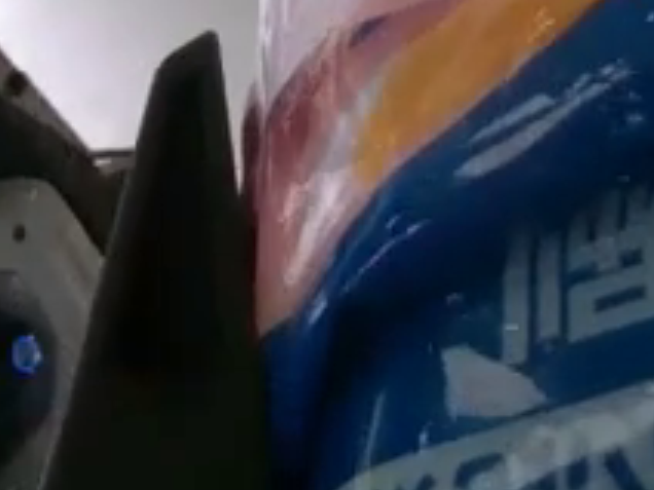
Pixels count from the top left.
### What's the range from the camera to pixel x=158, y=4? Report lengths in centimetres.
156 centimetres

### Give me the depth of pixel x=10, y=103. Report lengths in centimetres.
44 centimetres

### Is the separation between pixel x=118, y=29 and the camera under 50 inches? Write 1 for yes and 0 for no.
0

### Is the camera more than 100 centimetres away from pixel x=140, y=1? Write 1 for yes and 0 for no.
1

